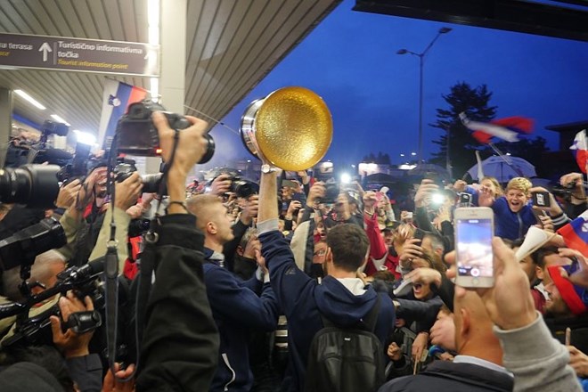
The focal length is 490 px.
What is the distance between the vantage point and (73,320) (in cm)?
178

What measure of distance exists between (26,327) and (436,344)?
199cm

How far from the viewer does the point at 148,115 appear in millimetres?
1670

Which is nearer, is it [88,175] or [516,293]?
[516,293]

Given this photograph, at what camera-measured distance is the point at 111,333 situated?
5.15ft

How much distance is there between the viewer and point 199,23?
725cm

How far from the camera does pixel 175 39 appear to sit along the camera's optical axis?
4988 mm

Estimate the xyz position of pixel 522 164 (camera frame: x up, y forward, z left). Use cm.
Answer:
(65, 1001, -471)

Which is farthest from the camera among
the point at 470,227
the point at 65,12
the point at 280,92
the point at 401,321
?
the point at 65,12

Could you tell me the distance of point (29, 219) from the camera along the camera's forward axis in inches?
105

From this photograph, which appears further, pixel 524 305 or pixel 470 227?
pixel 470 227

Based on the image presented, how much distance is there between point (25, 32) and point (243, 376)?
24.5 ft

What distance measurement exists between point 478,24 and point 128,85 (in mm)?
4003

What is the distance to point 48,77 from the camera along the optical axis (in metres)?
10.8

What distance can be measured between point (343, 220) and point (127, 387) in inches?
144

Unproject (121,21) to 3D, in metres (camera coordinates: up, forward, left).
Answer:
(2.59, 7.21, 2.56)

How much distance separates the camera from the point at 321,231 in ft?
18.4

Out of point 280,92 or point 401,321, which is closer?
point 280,92

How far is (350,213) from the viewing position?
209 inches

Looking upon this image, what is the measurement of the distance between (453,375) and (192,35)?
24.0ft

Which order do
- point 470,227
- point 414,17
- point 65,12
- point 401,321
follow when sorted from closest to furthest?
point 470,227 → point 401,321 → point 414,17 → point 65,12

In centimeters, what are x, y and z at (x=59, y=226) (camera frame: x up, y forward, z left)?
(-12, 190, 92)

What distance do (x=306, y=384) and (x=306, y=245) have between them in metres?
1.17
